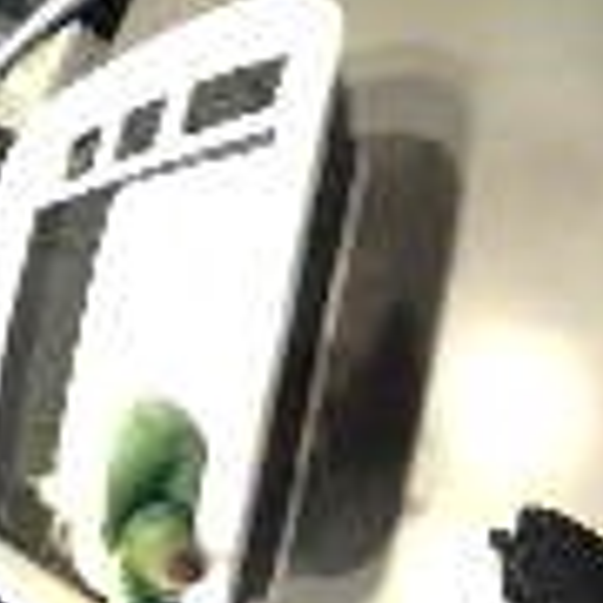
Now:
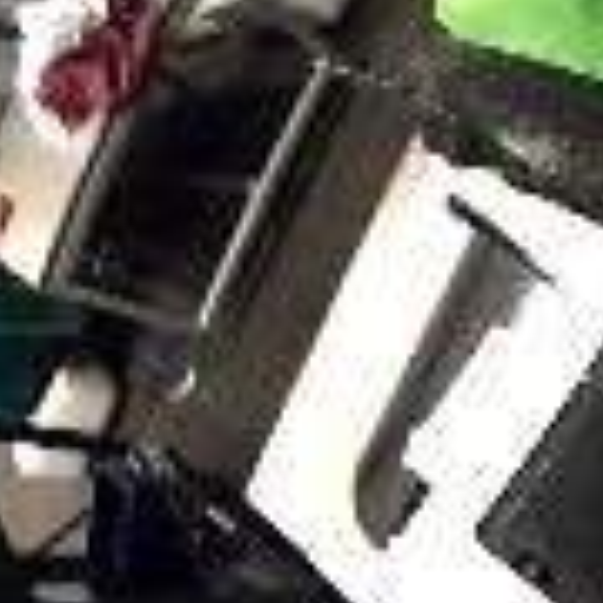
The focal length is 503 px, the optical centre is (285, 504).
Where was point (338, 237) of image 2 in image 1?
hidden
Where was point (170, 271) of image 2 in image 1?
hidden
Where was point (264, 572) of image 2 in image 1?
out of view
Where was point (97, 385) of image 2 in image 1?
out of view
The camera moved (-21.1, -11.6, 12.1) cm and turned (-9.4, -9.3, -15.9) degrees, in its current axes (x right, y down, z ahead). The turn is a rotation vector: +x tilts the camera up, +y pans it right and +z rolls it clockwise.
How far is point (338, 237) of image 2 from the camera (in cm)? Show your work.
In image 1: hidden, so can't triangulate
Depth by eye ~ 123.1 cm
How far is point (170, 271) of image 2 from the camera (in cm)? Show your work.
In image 1: hidden, so can't triangulate
Depth by eye ~ 175.6 cm
